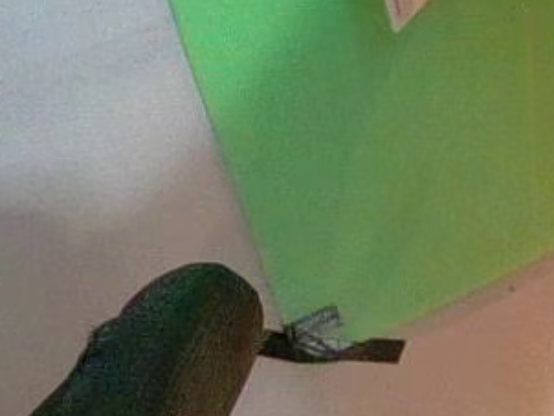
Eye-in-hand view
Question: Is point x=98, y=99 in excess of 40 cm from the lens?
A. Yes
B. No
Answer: B

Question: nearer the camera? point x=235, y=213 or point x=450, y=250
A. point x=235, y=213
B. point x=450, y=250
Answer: A

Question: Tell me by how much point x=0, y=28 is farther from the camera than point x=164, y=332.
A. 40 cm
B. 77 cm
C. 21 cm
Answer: C

